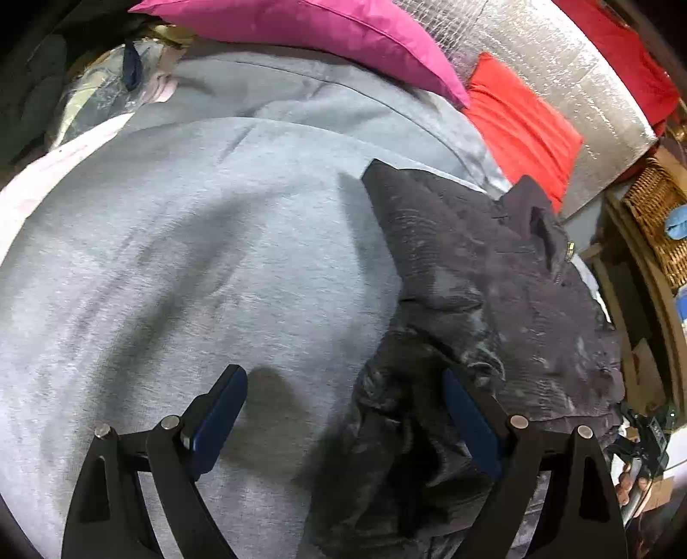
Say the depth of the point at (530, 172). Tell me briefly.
Approximately 18.5 inches.
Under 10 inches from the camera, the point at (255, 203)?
yes
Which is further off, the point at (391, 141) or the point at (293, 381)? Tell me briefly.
The point at (391, 141), I'd say.
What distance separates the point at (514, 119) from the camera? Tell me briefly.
That's 17.4 inches.
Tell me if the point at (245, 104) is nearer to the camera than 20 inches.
yes
